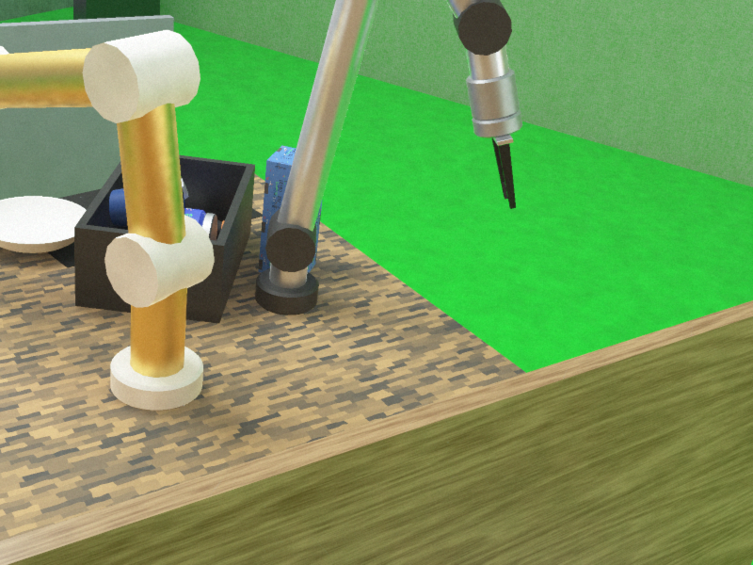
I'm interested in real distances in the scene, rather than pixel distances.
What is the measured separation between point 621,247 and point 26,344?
2.569 meters

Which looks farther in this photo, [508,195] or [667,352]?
[508,195]

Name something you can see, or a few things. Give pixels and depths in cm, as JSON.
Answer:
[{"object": "bowl", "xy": [38, 223], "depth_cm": 167.3}]

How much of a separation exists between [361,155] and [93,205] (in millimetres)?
2632

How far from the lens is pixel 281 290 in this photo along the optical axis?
1.515 m

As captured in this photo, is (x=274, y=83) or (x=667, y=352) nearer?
(x=667, y=352)

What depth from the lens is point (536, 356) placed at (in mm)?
2892

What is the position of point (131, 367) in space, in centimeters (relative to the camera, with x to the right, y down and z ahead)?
(-29.7, 10.3, 129.7)

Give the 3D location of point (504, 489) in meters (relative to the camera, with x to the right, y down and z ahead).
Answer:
(0.102, 0.164, 0.852)

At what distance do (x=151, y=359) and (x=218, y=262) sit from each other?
0.210 meters

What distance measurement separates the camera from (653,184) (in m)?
4.173

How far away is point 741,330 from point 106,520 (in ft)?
1.968

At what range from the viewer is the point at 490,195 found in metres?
3.872

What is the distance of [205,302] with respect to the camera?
1.467 metres

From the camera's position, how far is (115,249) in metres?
1.215

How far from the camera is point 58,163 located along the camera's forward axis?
2141 millimetres

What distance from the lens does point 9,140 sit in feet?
6.758

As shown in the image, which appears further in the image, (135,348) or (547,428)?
(135,348)
